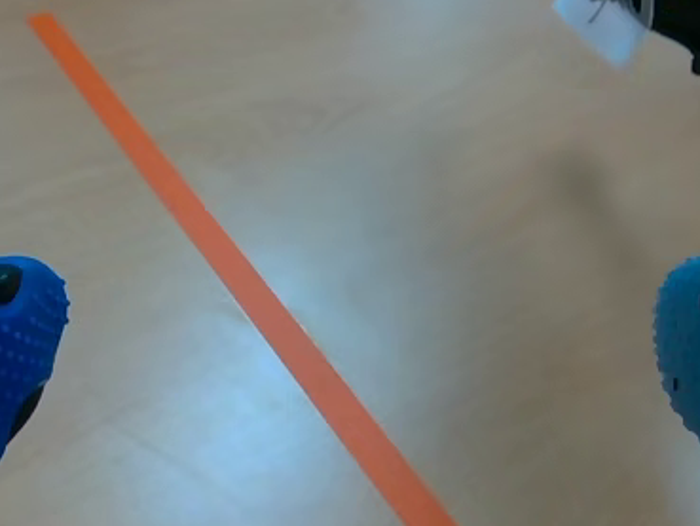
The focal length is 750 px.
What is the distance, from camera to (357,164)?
18.10 inches

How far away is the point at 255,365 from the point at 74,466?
0.305 feet

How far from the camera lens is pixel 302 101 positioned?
490 mm

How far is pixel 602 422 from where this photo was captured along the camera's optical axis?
0.368 metres

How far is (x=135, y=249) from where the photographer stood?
1.282 ft

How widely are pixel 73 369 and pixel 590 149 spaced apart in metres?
0.355

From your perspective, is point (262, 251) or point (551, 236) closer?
point (262, 251)

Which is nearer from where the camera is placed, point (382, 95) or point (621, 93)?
point (382, 95)

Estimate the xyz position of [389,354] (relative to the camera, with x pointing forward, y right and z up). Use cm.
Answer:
(37.4, 1.9, -4.5)

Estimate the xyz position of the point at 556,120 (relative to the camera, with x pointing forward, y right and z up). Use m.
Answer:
(0.520, 0.141, 0.098)

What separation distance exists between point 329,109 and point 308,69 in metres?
0.043

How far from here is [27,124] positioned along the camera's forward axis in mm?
439

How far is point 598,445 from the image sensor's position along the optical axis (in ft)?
1.179

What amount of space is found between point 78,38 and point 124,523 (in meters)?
0.341

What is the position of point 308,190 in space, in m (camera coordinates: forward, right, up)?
(0.439, -0.025, 0.042)

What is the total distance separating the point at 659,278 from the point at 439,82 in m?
0.198

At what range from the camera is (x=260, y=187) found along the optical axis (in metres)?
0.435

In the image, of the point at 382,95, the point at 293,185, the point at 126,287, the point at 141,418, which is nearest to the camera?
the point at 141,418

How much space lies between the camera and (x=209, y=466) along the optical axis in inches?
12.68

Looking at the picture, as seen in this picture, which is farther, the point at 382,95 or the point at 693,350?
the point at 382,95

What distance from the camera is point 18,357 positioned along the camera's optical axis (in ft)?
0.316

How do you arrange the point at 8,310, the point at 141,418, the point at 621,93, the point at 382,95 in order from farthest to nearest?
the point at 621,93 → the point at 382,95 → the point at 141,418 → the point at 8,310

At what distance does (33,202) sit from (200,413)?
16.1 centimetres
